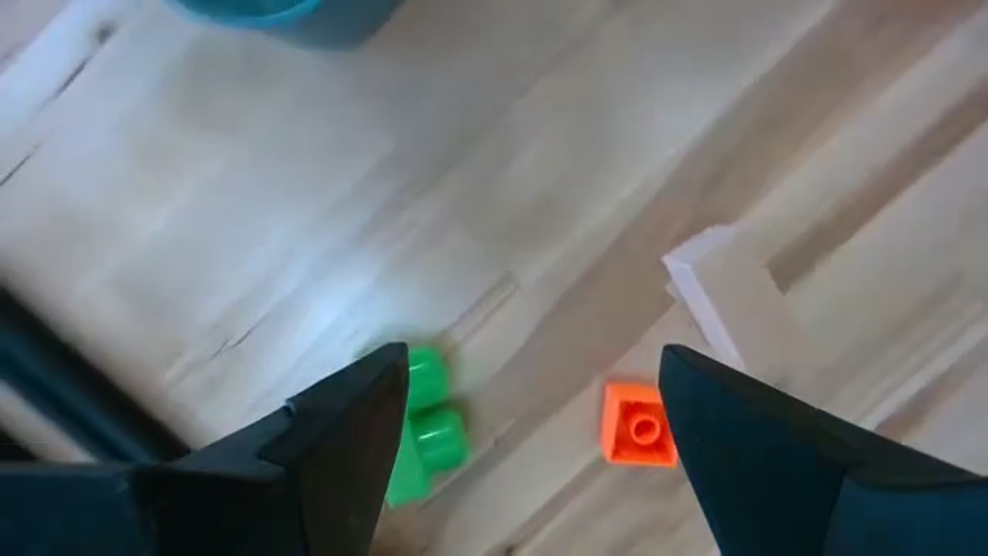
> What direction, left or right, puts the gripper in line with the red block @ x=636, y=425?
right
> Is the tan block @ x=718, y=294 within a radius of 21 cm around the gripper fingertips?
yes
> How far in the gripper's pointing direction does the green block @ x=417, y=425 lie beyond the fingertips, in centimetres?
about 8.9 cm
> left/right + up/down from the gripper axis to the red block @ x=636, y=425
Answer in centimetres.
right by 5.4 cm, then down by 8.6 cm
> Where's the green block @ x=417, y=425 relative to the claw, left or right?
left
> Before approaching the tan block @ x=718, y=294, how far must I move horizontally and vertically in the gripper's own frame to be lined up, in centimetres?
right by 9.0 cm, then down by 2.7 cm
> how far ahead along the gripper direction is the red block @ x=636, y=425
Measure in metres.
about 0.099 m
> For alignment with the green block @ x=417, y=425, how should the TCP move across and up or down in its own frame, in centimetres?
left by 4.6 cm, then down by 7.9 cm
